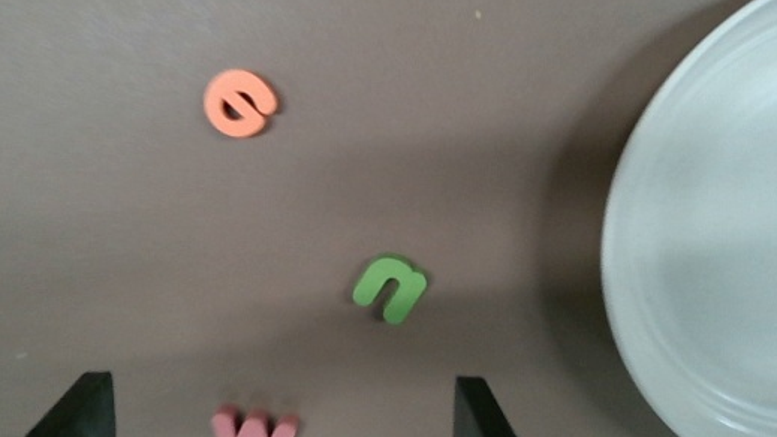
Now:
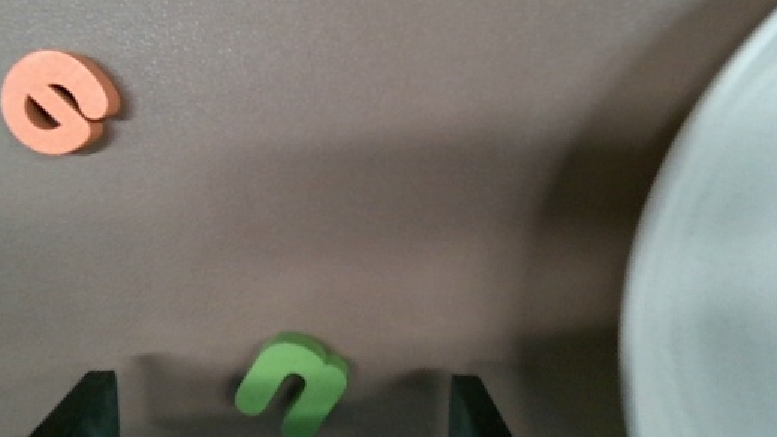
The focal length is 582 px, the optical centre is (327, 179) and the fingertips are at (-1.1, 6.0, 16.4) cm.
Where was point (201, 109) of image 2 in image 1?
[330, 108]
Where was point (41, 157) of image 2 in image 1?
[225, 139]
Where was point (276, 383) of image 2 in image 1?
[380, 284]
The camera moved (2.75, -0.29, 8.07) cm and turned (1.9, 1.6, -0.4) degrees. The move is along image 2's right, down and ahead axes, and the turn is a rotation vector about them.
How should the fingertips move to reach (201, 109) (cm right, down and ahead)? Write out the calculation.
In image 1: (330, 108)
Lens distortion: small
With the camera's turn undone = (330, 108) rotated by (-1.9, -1.6, 0.4) degrees = (314, 127)
Shift in x = 314 - 201 = 113 px
Pixels from centre = 314 - 327 = -13 px
Depth = (focal length * move right - pixels from centre * move ahead) / shift = (582 * 2.75 - (-13) * 8.07) / 113 = (1600.5 - (-104.91)) / 113 = 1705.41 / 113 = 15.1 cm
Right of the camera = (x - centre x) * depth / focal length = (201 - 327) * 15.1 / 582 = -3.3 cm
Down from the camera = (y - centre y) * depth / focal length = (109 - 179) * 15.1 / 582 = -1.8 cm
Offset = (right, down, depth) - fingertips = (-3.3, -1.8, 15.1) - (-1.1, 6.0, 16.4) = (-2.2, -7.8, -1.3) cm
Would closing now pinch that exact spot? no
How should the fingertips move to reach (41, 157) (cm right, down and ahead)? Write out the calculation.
In image 1: (225, 139)
Lens distortion: small
With the camera's turn undone = (225, 139) rotated by (-1.9, -1.6, 0.4) degrees = (209, 157)
Shift in x = 209 - 41 = 168 px
Pixels from centre = 209 - 327 = -118 px
Depth = (focal length * move right - pixels from centre * move ahead) / shift = (582 * 2.75 - (-118) * 8.07) / 168 = (1600.5 - (-952.26)) / 168 = 2552.76 / 168 = 15.2 cm
Right of the camera = (x - centre x) * depth / focal length = (41 - 327) * 15.2 / 582 = -7.5 cm
Down from the camera = (y - centre y) * depth / focal length = (157 - 179) * 15.2 / 582 = -0.6 cm
Offset = (right, down, depth) - fingertips = (-7.5, -0.6, 15.2) - (-1.1, 6.0, 16.4) = (-6.4, -6.6, -1.2) cm
Would closing now pinch that exact spot? no
